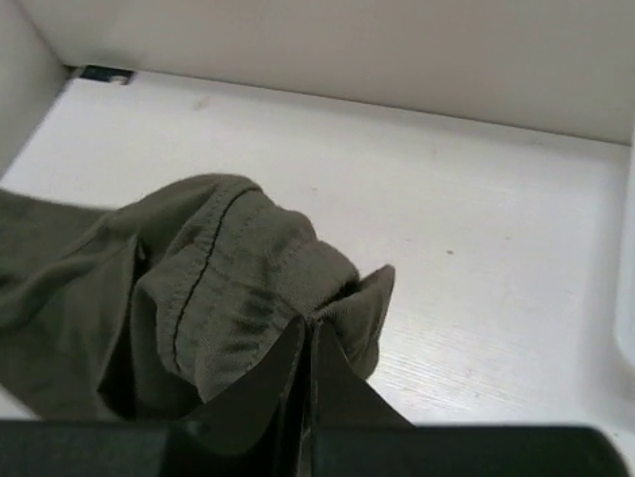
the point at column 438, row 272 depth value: 65 centimetres
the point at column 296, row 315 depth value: 16 centimetres
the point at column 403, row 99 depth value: 77 centimetres
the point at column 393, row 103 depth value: 78 centimetres
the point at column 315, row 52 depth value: 75 centimetres
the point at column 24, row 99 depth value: 95 centimetres
